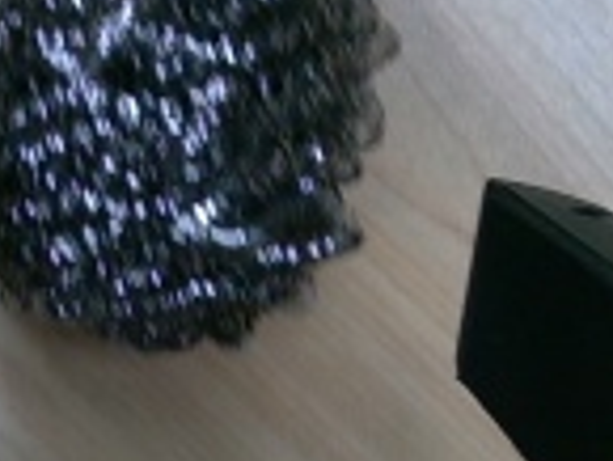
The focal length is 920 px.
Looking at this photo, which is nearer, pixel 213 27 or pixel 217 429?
pixel 213 27

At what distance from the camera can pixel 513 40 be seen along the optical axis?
5.41 inches

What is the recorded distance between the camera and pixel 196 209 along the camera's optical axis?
0.281 feet

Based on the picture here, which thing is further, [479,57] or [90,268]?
[479,57]

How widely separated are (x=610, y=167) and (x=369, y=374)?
4.5 cm

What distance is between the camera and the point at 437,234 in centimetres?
14.0

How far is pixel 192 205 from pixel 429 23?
62mm

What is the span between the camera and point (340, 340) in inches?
5.52

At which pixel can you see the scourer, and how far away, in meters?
(154,48), 0.082 meters

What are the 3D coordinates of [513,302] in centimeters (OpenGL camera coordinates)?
(2.0, -0.7, -9.9)

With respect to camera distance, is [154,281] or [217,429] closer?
[154,281]

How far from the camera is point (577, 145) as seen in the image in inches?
5.58

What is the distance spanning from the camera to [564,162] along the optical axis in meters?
0.142

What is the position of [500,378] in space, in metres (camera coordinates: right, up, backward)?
(0.019, -0.015, -0.101)

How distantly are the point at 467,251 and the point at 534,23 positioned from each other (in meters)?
0.033

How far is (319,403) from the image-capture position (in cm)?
14.1

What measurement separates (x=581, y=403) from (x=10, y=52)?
6.0 cm

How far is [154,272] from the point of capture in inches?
3.46
